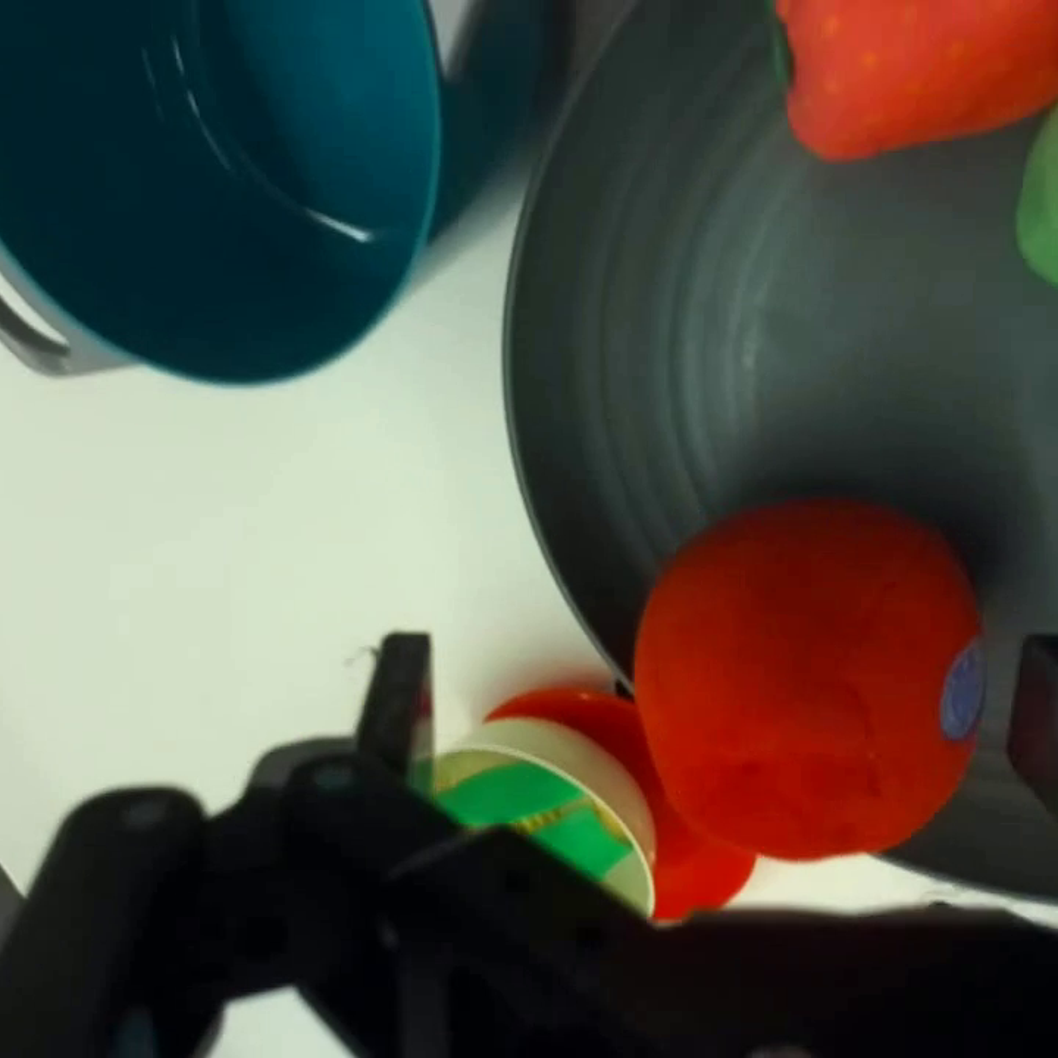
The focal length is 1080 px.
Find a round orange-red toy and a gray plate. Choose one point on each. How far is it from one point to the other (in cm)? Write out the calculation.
Round orange-red toy: at (808, 641), depth ≈ 21.2 cm
Gray plate: at (789, 332), depth ≈ 25.1 cm
Difference across the image ≈ 6.8 cm
Depth difference = 25.1 - 21.2 = 3.9 cm
Distance = √(difference across the image² + depth difference²) = √(6.8² + 3.9²) = 7.8 cm
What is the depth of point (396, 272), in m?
0.259
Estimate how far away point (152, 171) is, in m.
0.257
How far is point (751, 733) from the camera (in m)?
0.213
